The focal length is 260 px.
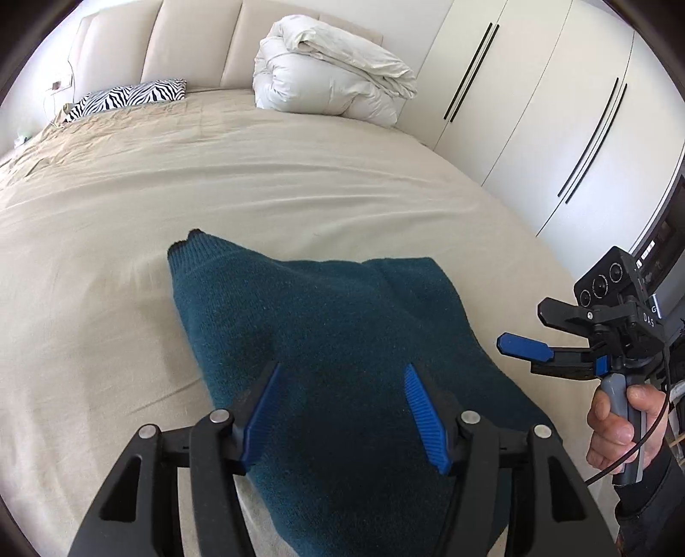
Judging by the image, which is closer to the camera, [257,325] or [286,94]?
[257,325]

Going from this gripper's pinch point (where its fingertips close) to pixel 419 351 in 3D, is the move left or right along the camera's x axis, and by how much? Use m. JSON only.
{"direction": "right", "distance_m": 0.055}

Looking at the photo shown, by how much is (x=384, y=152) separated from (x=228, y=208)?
49.7cm

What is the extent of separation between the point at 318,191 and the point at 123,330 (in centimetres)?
29.9

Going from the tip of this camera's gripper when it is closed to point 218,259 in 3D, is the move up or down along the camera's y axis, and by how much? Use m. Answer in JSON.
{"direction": "up", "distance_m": 0.059}

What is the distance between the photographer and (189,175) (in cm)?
28.6

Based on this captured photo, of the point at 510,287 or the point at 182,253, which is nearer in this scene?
the point at 182,253

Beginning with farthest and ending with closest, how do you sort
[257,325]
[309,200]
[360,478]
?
[309,200]
[257,325]
[360,478]

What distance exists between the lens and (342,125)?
71.9 centimetres

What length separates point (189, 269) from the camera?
0.162 metres

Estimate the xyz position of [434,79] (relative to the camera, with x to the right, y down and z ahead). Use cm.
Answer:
(69.6, -160.8, 137.9)

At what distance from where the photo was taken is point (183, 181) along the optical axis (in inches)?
10.74

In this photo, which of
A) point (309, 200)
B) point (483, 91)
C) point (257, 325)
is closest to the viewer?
point (257, 325)

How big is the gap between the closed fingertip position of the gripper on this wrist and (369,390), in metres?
0.029

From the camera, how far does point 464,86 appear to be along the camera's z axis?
123.4cm

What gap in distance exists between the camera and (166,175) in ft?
0.894

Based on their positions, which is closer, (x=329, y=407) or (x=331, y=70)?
(x=329, y=407)

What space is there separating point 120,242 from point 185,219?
0.074 m

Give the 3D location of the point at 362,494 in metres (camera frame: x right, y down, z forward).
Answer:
(0.010, 0.101, 0.105)

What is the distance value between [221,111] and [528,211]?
1591mm

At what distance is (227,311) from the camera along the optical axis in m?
0.145

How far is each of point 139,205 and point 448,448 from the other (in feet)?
1.103

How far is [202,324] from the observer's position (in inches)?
5.52

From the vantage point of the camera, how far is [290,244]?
25.4 centimetres

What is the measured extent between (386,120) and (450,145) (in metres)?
0.871

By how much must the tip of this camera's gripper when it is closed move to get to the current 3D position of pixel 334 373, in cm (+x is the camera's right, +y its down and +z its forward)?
(-0.4, 1.0, 1.3)

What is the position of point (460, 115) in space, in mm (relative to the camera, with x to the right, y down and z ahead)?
(821, -1229, 1363)
